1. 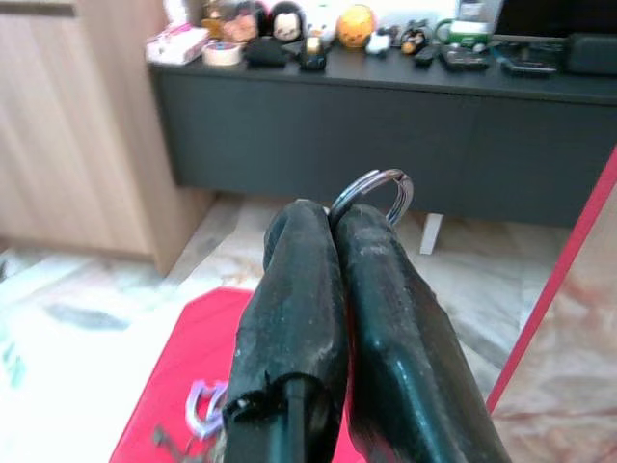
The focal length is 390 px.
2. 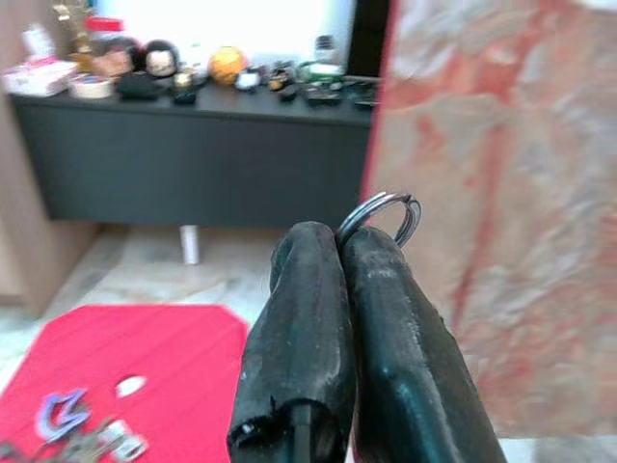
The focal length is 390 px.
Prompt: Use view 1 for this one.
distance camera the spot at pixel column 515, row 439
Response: 0.487 m

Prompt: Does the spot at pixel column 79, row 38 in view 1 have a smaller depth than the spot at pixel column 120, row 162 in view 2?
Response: yes

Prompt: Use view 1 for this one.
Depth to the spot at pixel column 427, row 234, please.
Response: 1.191 m

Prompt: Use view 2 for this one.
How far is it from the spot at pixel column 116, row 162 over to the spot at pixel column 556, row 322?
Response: 1.009 m

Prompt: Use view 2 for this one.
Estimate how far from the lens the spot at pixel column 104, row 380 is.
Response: 0.456 m

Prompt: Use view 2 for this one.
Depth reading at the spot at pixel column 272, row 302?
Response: 0.064 m

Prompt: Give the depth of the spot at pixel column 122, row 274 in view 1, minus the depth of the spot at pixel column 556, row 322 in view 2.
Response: 0.645 m

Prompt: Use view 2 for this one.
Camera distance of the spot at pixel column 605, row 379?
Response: 0.610 m

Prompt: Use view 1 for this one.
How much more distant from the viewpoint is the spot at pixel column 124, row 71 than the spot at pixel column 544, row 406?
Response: 0.426 m

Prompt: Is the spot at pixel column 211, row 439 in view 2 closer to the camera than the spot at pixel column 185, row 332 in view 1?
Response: yes

